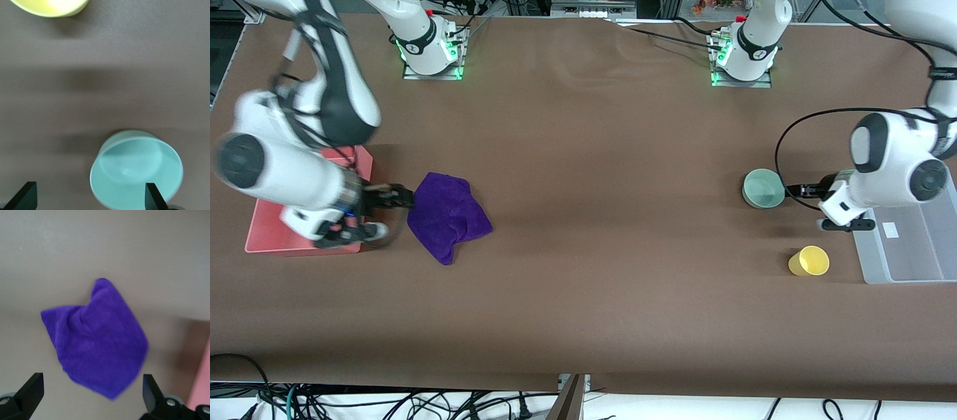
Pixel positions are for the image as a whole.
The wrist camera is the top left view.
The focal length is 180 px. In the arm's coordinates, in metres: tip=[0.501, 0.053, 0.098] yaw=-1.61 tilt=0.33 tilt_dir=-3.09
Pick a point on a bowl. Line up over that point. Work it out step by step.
Bowl: pixel (136, 171)
Spot straight below the gripper: (93, 130)
Gap right in the image ≈ 0.066 m
Gap up in the image ≈ -0.074 m
Image right, in the arm's axes = (cos(yaw), sin(yaw)) = (cos(-1.61), sin(-1.61)) = (-0.039, -0.999)
Image up, in the arm's axes = (-sin(yaw), cos(yaw)) = (0.999, -0.039)
Move = gap right × image right + gap up × image up = 0.066 × (-0.039, -0.999) + (-0.074) × (0.999, -0.039) = (-0.076, -0.063) m
Target = tip + move = (0.501, 0.053) + (-0.076, -0.063) = (0.425, -0.010) m
Length of the move = √((-0.076)² + (-0.063)²) = 0.099 m
Lined up to begin with (within 0.02 m)? 0.099 ≥ 0.02, so no
